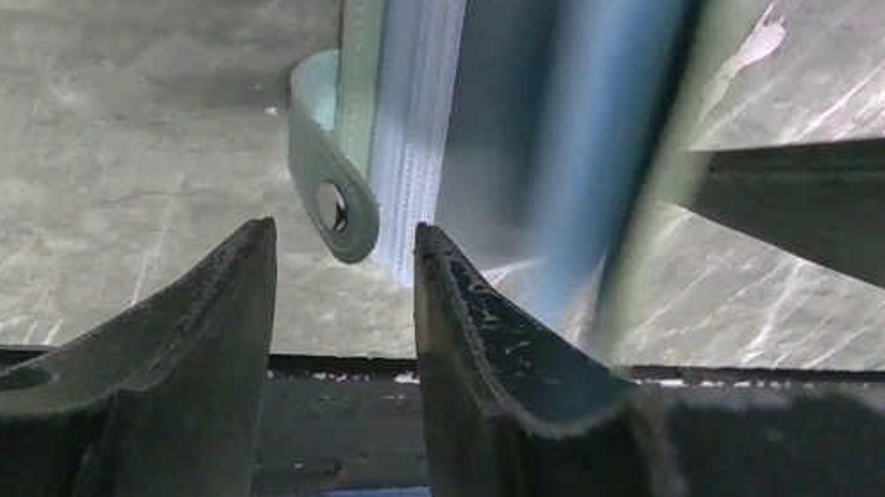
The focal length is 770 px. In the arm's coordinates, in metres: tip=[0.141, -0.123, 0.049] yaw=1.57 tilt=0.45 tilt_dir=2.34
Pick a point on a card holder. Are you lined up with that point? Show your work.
Card holder: at (331, 109)
Spot straight below the gripper: (327, 200)
Error right in the image ≈ 0.009 m
Error up in the image ≈ 0.003 m
Image right, in the arm's axes = (cos(yaw), sin(yaw)) = (cos(1.57), sin(1.57)) = (0.001, 1.000)
Image up, in the arm's axes = (-sin(yaw), cos(yaw)) = (-1.000, 0.001)
Move = error right * image right + error up * image up = 0.009 * (0.001, 1.000) + 0.003 * (-1.000, 0.001) = (-0.003, 0.009) m
Goal = tip + move = (0.141, -0.123) + (-0.003, 0.009) = (0.138, -0.114) m
Distance to move = sqrt((-0.003)^2 + 0.009^2) = 0.009 m
Lined up (within 0.02 m)? 0.009 < 0.02, so yes
